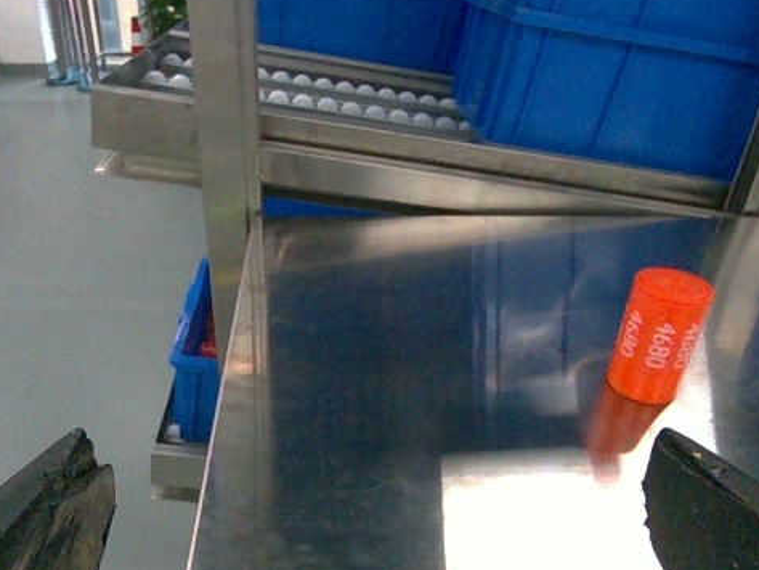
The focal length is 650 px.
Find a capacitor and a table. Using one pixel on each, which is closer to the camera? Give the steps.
Capacitor: at (657, 334), depth: about 41.8 cm
Table: at (337, 378), depth: about 47.4 cm
Comparison: 41.8 < 47.4
Answer: capacitor
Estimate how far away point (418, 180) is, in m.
0.734
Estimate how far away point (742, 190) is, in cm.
75.2
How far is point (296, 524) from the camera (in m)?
0.353
